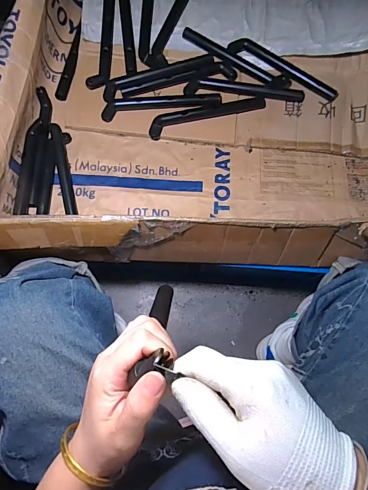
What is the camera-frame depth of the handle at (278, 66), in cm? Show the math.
Edges: (231, 42), (337, 95)
True size parallel to the image plane ≈ 24.9 cm
Size in the image = √((337 − 231)² + (95 − 42)²) = 119 px
Focal length ≈ 350 px
Distance from the camera = focal length × true size ÷ size in the image = 350 × 24.9 ÷ 119 = 73.2 cm
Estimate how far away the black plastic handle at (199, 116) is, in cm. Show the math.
Edges: (148, 132), (263, 98)
True size parallel to the image plane ≈ 24.5 cm
Size in the image = √((263 − 148)² + (132 − 98)²) = 120 px
Distance from the camera = focal length × true size ÷ size in the image = 350 × 24.5 ÷ 120 = 71.5 cm
